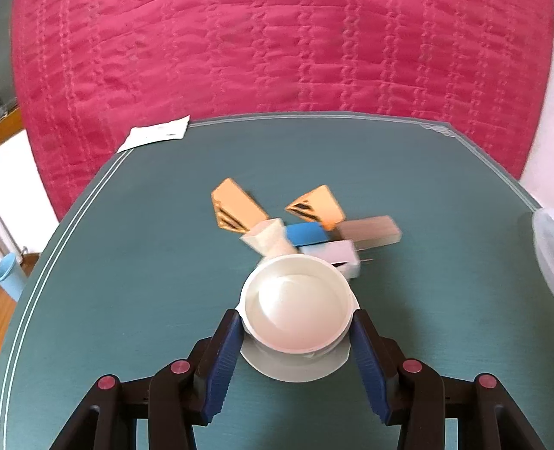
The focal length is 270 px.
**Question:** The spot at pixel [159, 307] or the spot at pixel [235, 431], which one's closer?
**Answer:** spot at pixel [235, 431]

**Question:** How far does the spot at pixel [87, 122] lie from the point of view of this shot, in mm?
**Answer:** 531

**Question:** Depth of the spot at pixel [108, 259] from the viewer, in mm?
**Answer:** 241

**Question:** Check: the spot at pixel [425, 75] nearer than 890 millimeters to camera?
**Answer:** Yes.

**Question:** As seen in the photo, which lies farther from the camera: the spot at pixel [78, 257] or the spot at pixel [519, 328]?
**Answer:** spot at pixel [78, 257]

